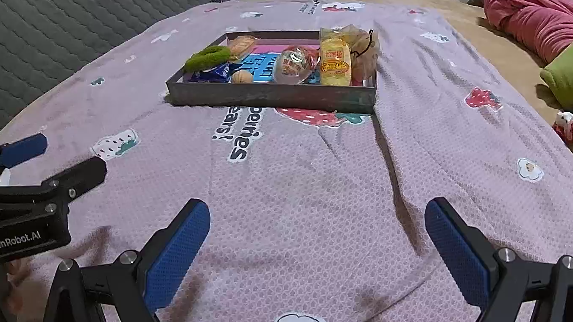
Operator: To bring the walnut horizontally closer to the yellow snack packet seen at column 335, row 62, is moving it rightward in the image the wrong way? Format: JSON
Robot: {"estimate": "no"}
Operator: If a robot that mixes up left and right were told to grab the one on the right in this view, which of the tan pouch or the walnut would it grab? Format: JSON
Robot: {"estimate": "the walnut"}
